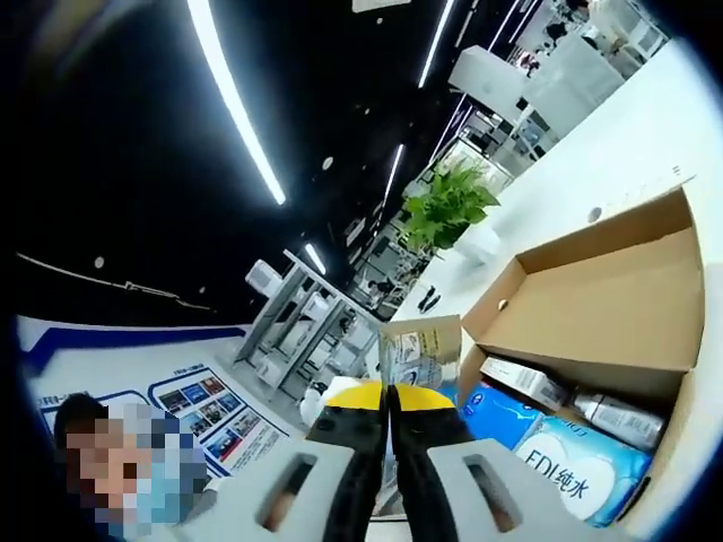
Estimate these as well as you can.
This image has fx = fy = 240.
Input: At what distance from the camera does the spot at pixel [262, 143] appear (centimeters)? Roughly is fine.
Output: Depth: 191 cm.
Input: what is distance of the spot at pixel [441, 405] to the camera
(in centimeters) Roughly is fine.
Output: Roughly 8 cm.
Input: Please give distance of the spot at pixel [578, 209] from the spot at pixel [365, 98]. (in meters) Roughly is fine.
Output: ~3.34 m
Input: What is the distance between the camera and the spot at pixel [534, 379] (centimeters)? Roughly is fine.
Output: 15 cm or so.
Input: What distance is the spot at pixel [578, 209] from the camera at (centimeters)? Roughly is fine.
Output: Approximately 29 cm.
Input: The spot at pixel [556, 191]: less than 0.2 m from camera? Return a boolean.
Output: false
